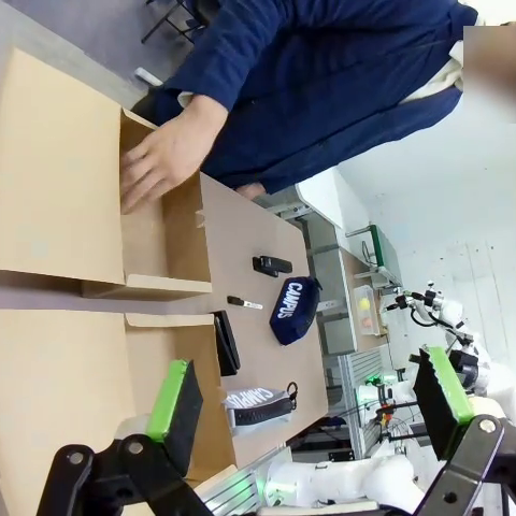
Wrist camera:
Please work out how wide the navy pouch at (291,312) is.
Just about 0.112 m.
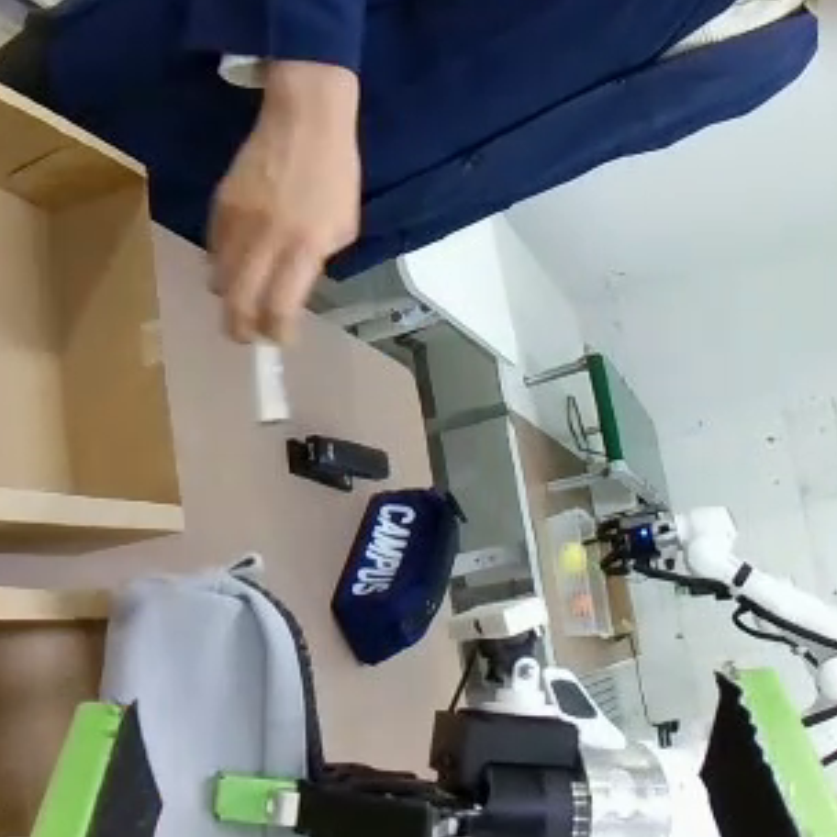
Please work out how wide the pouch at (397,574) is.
Just about 0.109 m.
